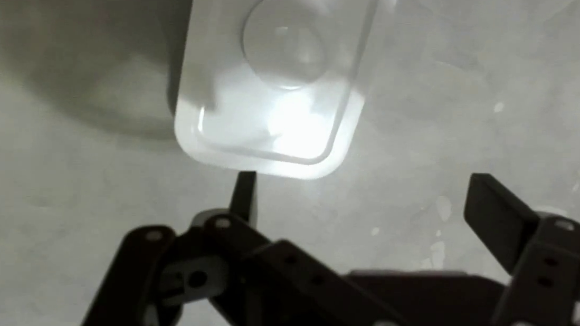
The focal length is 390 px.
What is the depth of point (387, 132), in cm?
27.6
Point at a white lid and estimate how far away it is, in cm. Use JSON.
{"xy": [293, 7], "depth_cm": 23.5}
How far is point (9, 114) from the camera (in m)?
0.233
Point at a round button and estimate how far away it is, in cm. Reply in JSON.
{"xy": [288, 30], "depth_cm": 23.9}
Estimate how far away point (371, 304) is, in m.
0.075
